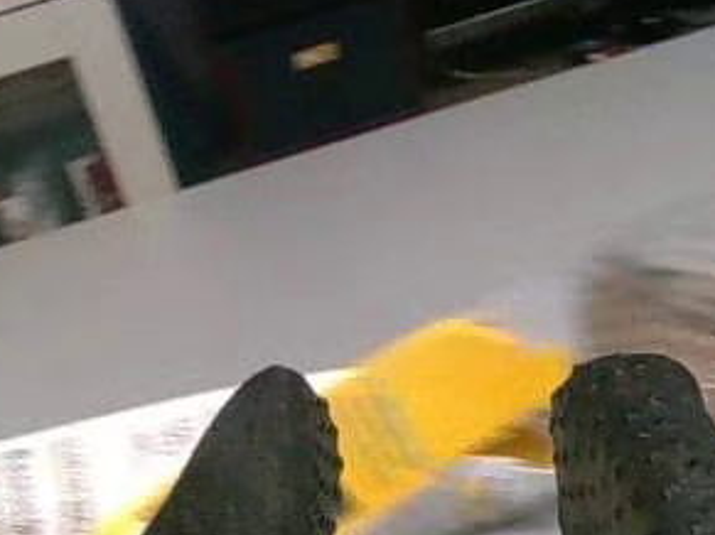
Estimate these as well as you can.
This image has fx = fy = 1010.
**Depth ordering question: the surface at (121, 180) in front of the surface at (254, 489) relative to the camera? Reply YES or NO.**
NO.

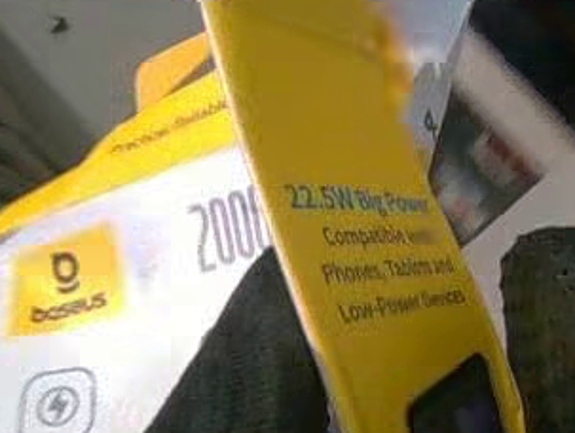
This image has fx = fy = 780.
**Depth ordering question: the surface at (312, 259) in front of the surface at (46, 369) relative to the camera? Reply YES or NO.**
YES.

